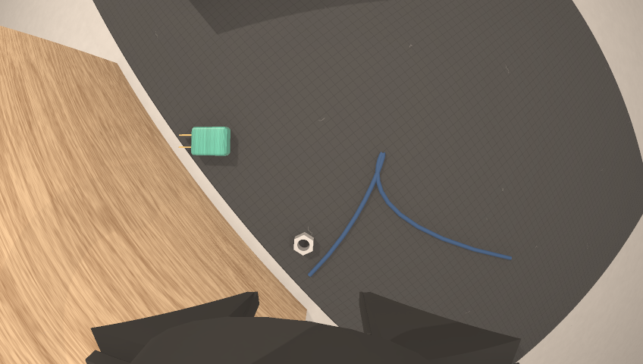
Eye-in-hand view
<question>Can you measure the nut at [301, 249] to the charger at [209, 141]? Give it in millimetres.</question>
<answer>143 mm</answer>
<question>Give the depth of the nut at [301, 249] relative to the camera. Give it in millimetres.</question>
<answer>285 mm</answer>
<question>For the log: distance between the point at [257, 123] and the point at [391, 72]? Give it in millimetres.</question>
<answer>145 mm</answer>
<question>The point at [240, 96] vs the point at [45, 251], which is nearer the lens?</question>
<answer>The point at [240, 96]</answer>
<question>How far does the camera sit from the point at [575, 255]? Give it in millimetres.</question>
<answer>286 mm</answer>
<question>is the point at [391, 72] further away than 660 mm from cam
Return a boolean.</question>
<answer>False</answer>
